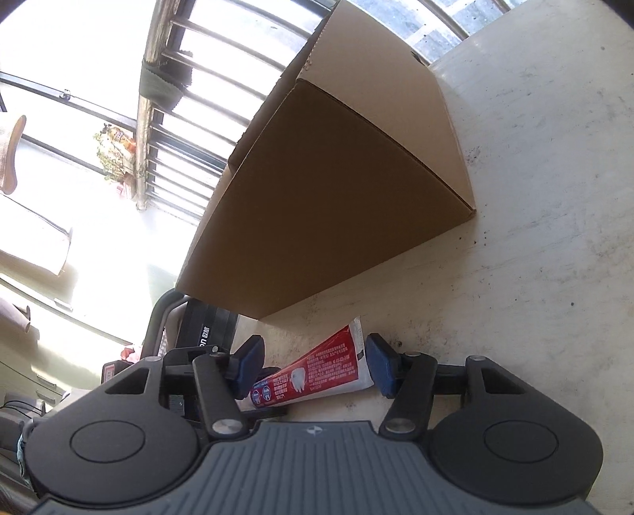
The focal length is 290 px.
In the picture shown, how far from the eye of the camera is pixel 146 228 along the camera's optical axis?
1.47 meters

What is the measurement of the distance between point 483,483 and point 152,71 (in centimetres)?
92.1

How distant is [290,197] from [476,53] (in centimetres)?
20.9

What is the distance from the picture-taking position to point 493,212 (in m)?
0.13

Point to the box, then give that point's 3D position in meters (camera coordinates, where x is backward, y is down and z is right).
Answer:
[337, 198], at (-0.144, -0.039, 0.011)

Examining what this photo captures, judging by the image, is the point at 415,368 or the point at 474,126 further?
the point at 474,126

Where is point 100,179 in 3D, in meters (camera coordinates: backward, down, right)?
(-1.334, -0.567, -1.274)

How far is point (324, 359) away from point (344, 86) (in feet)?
0.42

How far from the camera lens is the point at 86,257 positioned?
3.106 ft

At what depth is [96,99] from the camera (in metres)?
0.85

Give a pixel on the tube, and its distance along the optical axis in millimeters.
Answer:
(317, 370), 150 millimeters

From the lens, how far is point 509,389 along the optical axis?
2.63 inches

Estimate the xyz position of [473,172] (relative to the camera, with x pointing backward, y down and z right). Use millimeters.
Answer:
(-147, -60, 91)

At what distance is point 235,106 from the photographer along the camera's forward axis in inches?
28.31

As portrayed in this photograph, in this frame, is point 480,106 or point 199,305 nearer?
point 480,106

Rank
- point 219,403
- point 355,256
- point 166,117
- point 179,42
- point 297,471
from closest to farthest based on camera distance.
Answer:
1. point 297,471
2. point 219,403
3. point 355,256
4. point 179,42
5. point 166,117

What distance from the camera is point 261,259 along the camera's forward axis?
8.32 inches

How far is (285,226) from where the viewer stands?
17.1 centimetres

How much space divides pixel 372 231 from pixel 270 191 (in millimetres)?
62
